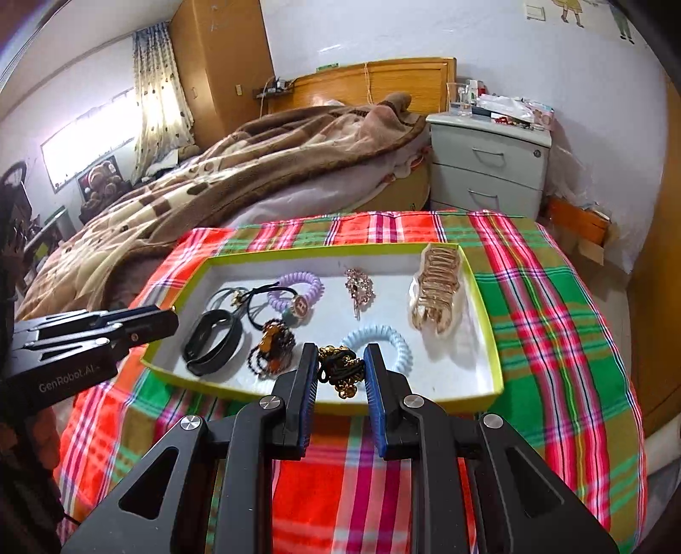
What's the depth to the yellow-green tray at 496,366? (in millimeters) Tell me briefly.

The camera is 136 millimeters from the yellow-green tray at 496,366.

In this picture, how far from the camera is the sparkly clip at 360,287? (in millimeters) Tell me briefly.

Maybe 243 millimeters.

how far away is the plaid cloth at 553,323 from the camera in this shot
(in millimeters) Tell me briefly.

Looks like 174 millimeters.

